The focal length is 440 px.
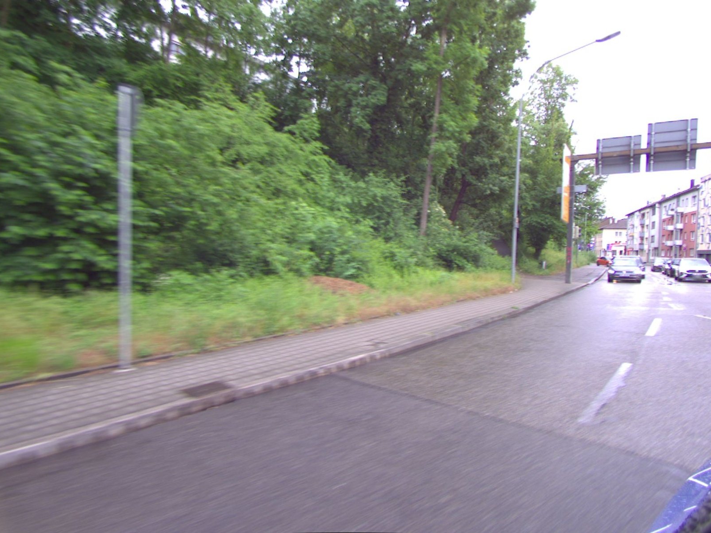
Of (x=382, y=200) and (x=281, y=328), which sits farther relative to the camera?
(x=382, y=200)

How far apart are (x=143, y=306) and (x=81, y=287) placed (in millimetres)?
2000

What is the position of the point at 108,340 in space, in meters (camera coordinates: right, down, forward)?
(-3.29, 0.94, 5.83)

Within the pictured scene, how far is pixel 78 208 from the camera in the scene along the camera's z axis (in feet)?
24.6

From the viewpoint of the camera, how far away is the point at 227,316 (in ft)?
23.3

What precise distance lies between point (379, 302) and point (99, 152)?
624 cm

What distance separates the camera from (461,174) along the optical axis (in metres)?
24.6

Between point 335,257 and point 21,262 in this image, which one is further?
point 335,257

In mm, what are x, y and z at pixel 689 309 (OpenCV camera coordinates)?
(9521, 1179, 12724)

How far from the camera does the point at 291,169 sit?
17.6 meters

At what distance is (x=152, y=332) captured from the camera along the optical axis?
6221 millimetres

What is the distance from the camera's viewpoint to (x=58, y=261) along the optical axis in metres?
6.68

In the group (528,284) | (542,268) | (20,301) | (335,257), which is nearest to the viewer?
(20,301)

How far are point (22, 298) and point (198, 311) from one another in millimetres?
2400

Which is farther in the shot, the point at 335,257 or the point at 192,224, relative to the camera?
the point at 335,257

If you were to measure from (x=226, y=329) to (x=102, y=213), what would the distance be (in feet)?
8.55

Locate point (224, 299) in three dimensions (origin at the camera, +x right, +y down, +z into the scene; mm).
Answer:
(-2436, 584, 8177)

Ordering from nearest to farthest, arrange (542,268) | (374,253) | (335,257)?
1. (335,257)
2. (374,253)
3. (542,268)

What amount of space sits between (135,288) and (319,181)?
31.4 feet

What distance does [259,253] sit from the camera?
35.6 ft

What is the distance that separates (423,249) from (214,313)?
12820 mm

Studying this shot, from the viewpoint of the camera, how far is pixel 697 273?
89.4ft

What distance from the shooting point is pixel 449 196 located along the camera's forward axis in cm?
3242
